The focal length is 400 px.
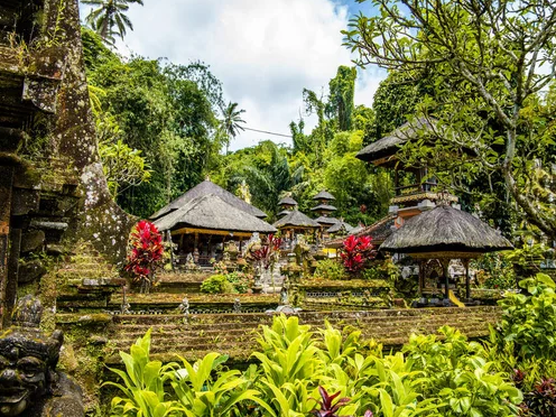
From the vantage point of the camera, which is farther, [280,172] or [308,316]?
[280,172]

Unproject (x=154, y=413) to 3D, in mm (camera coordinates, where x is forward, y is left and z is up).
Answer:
(2191, 688, -1135)

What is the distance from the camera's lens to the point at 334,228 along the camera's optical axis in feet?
113

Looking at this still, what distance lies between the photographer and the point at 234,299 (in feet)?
31.3

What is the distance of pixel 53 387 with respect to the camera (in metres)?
2.17

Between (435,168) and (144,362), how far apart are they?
6.04 metres

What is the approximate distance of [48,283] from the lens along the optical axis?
3.59 m

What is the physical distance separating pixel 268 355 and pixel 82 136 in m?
3.45

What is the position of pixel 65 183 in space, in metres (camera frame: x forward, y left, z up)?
(3.54, 1.92, 0.23)

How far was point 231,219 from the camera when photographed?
2408 centimetres

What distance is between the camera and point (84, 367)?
11.7 ft

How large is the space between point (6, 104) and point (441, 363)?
164 inches

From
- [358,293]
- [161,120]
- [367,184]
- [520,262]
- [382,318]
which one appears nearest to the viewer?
[382,318]

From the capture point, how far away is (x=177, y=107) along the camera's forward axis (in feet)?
114

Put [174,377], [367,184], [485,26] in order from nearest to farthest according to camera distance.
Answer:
[174,377] < [485,26] < [367,184]

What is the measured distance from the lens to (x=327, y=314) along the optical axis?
613 centimetres

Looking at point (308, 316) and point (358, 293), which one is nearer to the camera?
point (308, 316)

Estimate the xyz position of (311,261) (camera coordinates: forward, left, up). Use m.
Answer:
(14.18, -1.15, -1.87)

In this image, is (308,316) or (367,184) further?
(367,184)

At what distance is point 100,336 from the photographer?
3.71 m

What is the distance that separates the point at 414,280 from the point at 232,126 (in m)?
41.1

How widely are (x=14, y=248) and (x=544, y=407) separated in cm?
533

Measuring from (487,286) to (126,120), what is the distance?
2221cm
